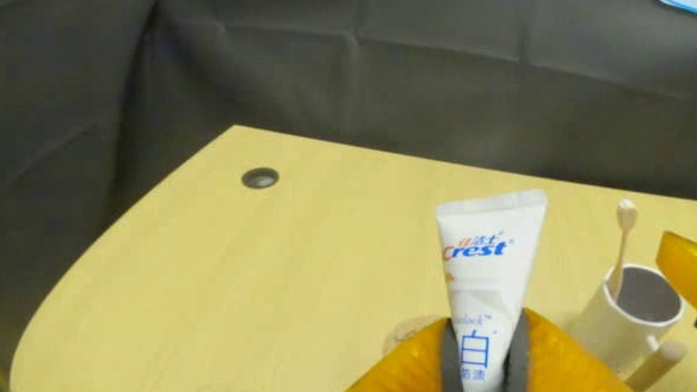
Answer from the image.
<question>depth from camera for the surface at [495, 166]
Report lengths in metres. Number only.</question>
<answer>0.785</answer>
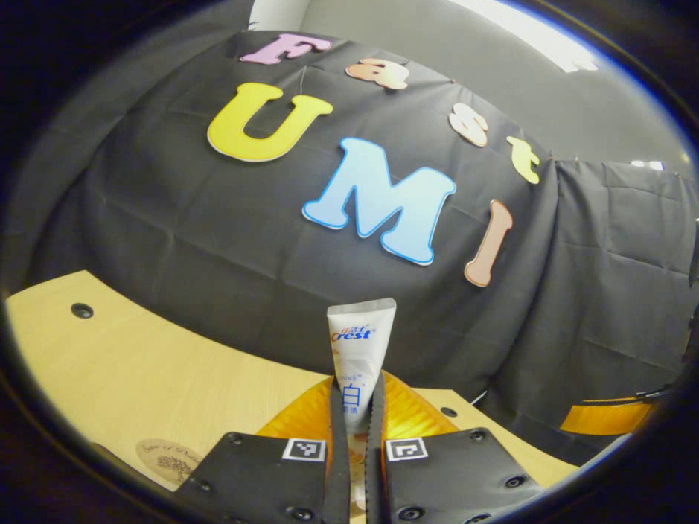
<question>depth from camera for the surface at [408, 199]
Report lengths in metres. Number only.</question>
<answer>0.755</answer>
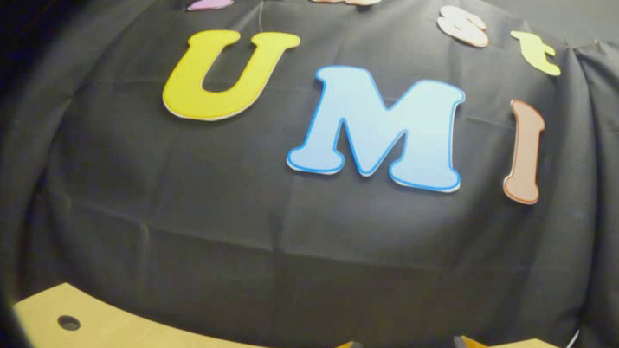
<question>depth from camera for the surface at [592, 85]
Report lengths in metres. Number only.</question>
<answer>0.734</answer>
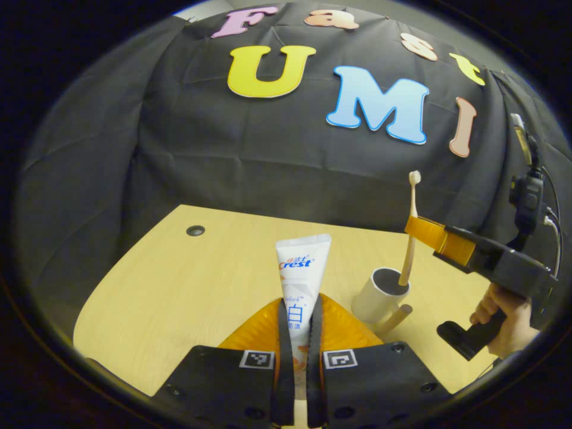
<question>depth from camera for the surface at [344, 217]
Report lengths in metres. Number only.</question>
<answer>0.823</answer>
